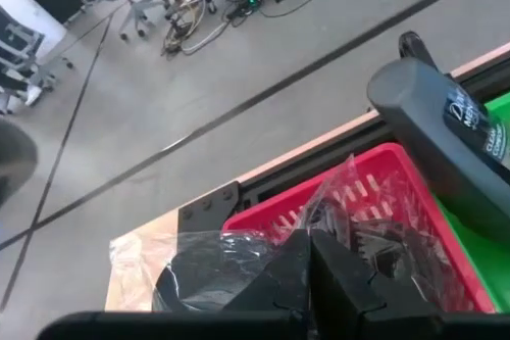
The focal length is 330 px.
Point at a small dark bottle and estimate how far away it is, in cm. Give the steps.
Position in the image: (488, 174)
Endpoints: (434, 192), (495, 119)
Size in pixels = √((495 − 434)² + (192 − 119)²) = 95 px
Actual size ≈ 3.6 cm
Depth = focal length × actual size / size in pixels = 330 × 3.6 / 95 = 12.5 cm
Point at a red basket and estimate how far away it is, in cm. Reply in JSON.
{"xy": [384, 164], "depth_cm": 17.3}
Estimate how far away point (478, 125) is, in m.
0.122
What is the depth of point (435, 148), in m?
0.120
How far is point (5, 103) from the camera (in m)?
3.992
